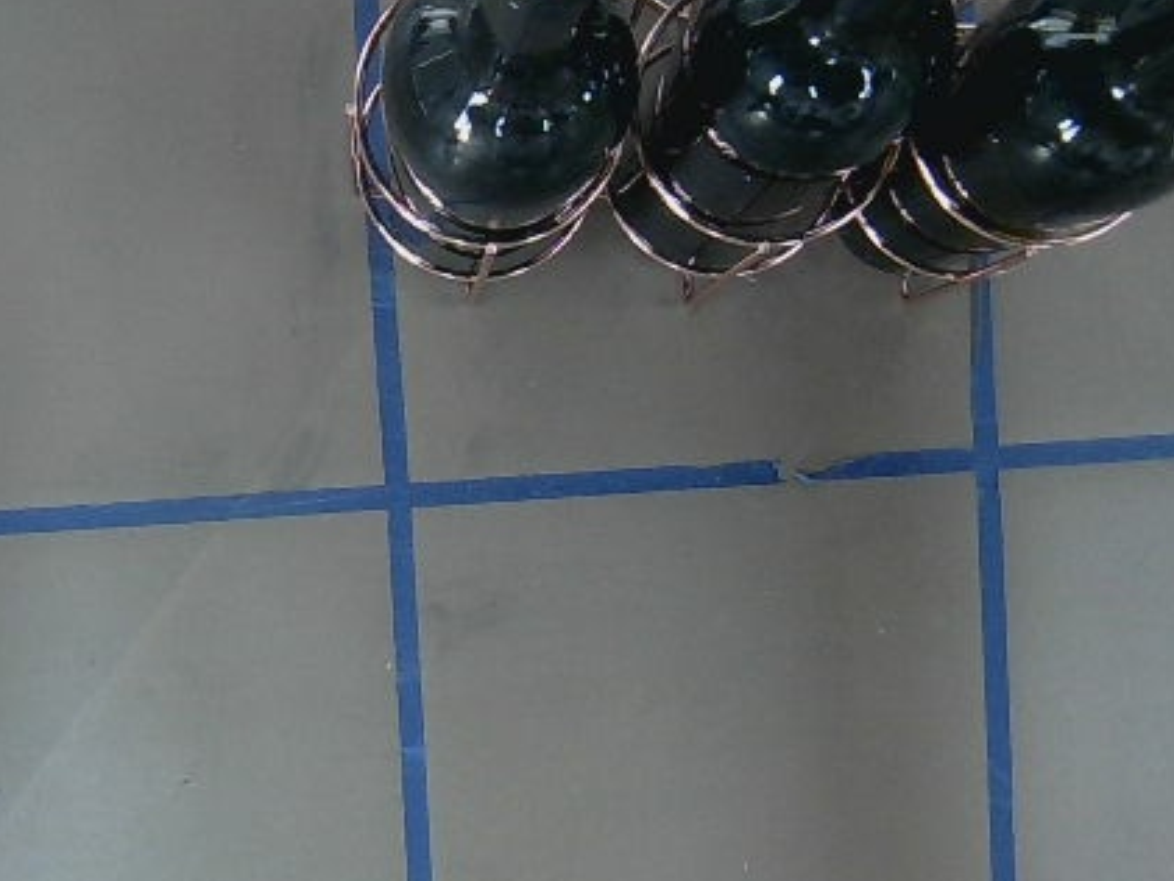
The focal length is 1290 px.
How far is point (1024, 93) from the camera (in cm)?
35.6
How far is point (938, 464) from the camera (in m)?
0.522
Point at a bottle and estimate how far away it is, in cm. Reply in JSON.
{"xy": [796, 73], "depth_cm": 33.7}
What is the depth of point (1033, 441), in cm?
52.1
